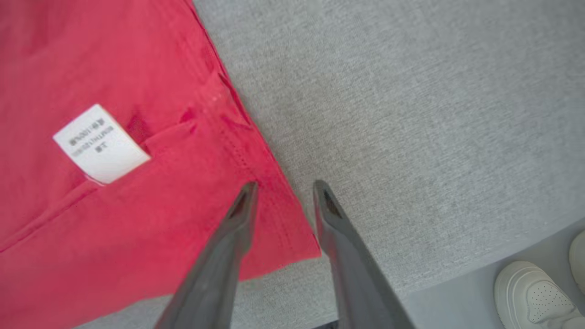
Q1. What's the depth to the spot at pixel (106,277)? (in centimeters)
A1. 13.0 centimeters

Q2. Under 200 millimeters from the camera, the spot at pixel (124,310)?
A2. yes

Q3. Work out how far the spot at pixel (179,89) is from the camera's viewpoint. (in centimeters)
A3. 12.9 centimeters

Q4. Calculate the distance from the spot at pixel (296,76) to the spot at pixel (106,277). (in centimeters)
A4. 16.1 centimeters

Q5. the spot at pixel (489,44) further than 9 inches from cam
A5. no

